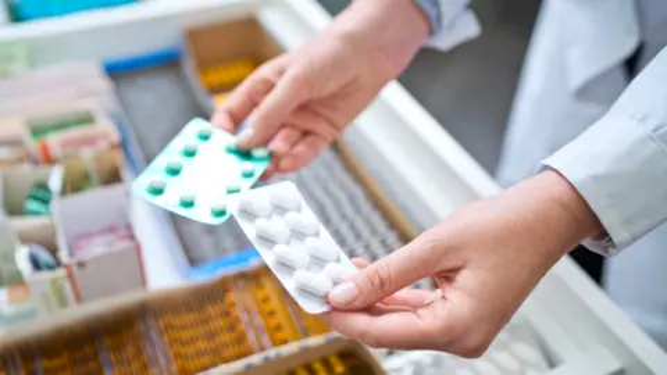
Please determine how far apart the medicine box at pixel (97, 243) and the blister pack of green capsule at pixel (200, 172) are. (Unit: millimeters) Tell me briefly.
Roughly 143 mm in a straight line.

The blister pack of green capsule at pixel (200, 172) closer than 1000 mm to the lens?
yes

the depth at the blister pack of white tablet at pixel (292, 243)? (Unit: millimeters) Tell me briefly.
That's 700 mm.

What's the z-distance of the medicine box at pixel (97, 243) from the camera? (Unit: millimeters) Tell me briefly.
Roughly 861 mm.

the depth at the spot at (627, 271)? (Unit: millimeters) Tell me briefly.
The spot at (627, 271) sits about 893 mm away.

Does the spot at (366, 224) appear closer to the camera than the spot at (129, 18) in this picture?
yes

What's the z-distance of the spot at (343, 115) from the camera? (Unit: millimeters) Tell me briefly.
About 860 mm from the camera.

What distance is there between the spot at (129, 18) and the blister pack of white tablet at pixel (292, 243)? (Unit: millimeters) Tell me briefly.
Somewhere around 454 mm.

